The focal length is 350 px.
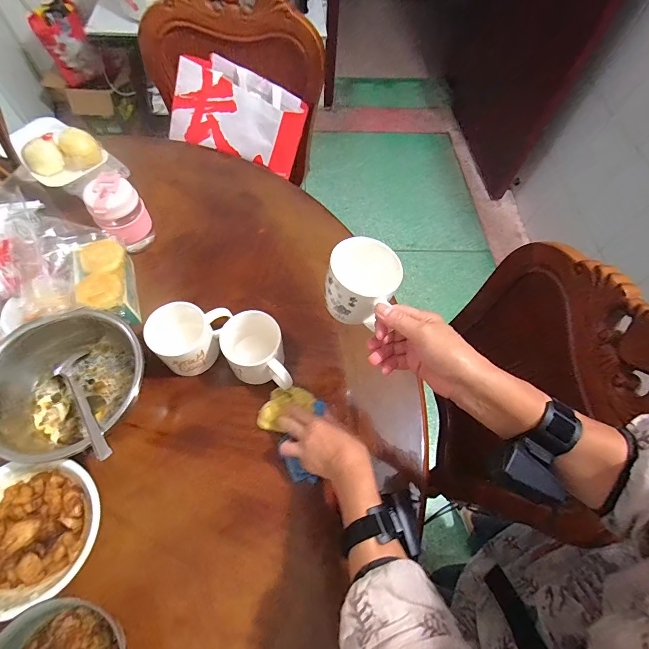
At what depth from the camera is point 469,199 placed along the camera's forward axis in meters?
2.289

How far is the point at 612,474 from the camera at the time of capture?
0.310 metres

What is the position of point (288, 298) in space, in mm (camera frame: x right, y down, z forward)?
(-71, -51, 691)

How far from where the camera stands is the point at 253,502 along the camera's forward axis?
518 mm

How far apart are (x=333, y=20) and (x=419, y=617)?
2685 mm

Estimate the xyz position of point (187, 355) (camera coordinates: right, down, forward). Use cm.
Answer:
(-20.8, 4.7, 54.1)

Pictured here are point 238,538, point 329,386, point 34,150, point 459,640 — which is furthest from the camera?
point 34,150

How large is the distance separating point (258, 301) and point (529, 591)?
0.607 m

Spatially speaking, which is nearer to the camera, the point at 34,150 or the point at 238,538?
the point at 238,538

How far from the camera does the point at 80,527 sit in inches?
18.73

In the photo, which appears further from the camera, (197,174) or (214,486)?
(197,174)

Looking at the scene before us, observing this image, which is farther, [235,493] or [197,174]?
[197,174]

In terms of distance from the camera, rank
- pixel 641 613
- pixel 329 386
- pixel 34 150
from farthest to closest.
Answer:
pixel 34 150
pixel 329 386
pixel 641 613

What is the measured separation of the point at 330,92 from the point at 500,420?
2.649 metres

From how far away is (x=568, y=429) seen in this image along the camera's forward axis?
325 mm

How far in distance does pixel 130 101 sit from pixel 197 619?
8.065ft

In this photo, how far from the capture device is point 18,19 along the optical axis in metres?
1.902

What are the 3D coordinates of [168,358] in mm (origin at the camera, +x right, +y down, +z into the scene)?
(-236, 51, 538)

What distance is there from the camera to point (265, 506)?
0.515 m

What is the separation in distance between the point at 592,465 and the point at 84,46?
2592 mm

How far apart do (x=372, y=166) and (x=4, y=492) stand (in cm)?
224.5

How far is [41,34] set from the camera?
1.715m

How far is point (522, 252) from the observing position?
0.638 meters
